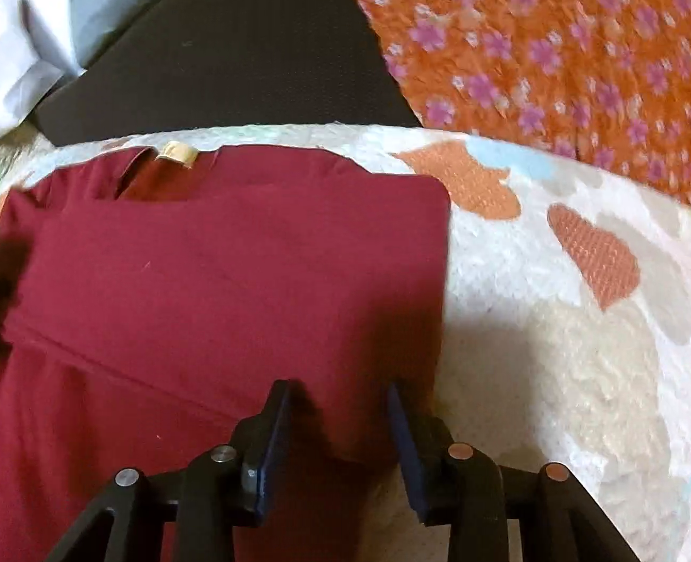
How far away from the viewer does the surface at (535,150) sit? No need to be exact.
28 cm
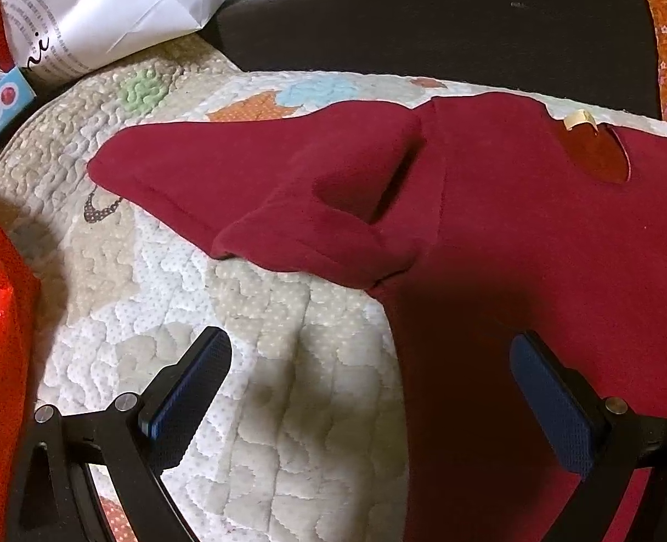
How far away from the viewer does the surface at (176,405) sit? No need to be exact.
8 cm
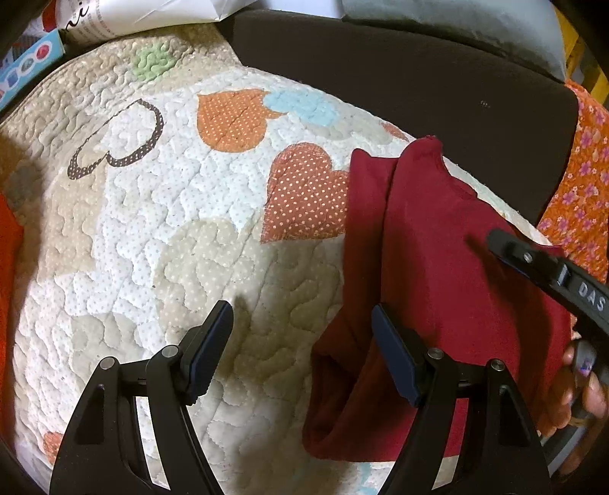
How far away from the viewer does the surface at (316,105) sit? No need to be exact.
24 cm
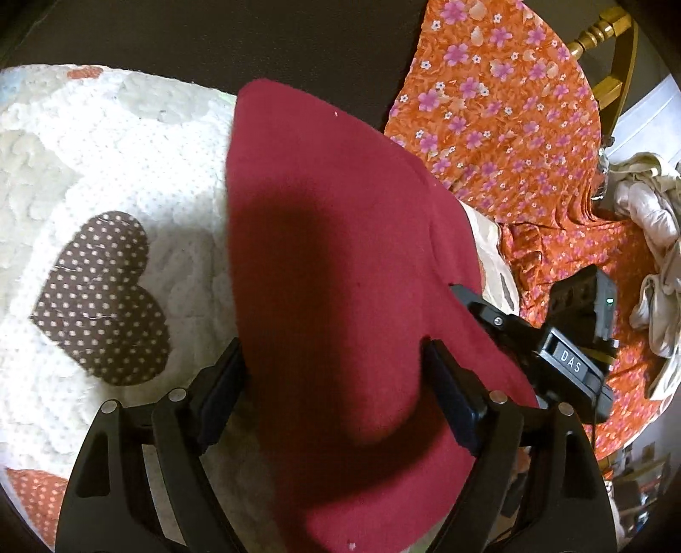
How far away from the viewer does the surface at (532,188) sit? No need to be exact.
42 cm
